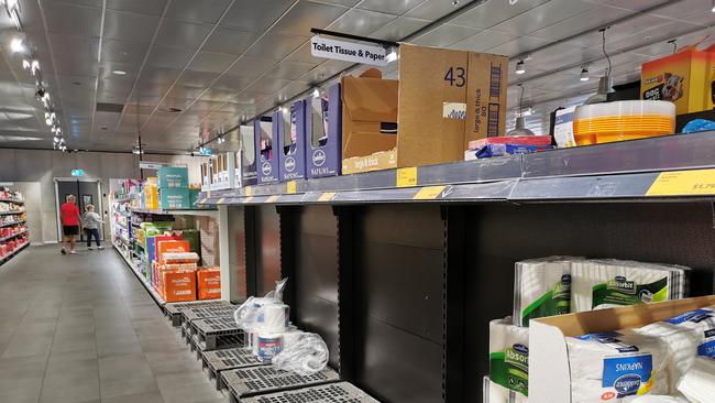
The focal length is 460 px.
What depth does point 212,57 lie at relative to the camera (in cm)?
686

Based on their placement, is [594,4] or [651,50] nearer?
[594,4]

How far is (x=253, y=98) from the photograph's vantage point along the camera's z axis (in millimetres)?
9516

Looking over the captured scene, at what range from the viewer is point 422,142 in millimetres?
1375

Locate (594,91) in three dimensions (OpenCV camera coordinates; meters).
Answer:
(4.86, -2.24, 9.40)

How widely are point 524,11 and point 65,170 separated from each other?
17997 mm

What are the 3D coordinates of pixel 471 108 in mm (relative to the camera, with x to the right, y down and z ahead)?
(364, -297, 1467)

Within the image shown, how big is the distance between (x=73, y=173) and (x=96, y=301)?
1307 centimetres

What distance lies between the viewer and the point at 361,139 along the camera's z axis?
69.2 inches

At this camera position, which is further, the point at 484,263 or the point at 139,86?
the point at 139,86

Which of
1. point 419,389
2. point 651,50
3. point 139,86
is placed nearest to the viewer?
point 419,389

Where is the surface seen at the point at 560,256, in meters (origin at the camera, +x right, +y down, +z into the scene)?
(0.58, 0.15, 1.30)

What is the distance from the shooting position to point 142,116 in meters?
11.1

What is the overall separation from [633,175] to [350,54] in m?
5.31

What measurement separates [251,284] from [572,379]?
3.51 m

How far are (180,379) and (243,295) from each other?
910 mm

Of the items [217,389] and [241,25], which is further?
[241,25]

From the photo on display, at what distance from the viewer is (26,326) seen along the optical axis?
524cm

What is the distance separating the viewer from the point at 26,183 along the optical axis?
16828mm

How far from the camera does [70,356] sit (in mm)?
4172

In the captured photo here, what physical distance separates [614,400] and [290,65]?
23.8 feet

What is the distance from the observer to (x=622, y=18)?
221 inches

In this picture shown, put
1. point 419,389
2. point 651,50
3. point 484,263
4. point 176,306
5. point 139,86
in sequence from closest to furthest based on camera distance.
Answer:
point 484,263 → point 419,389 → point 176,306 → point 651,50 → point 139,86
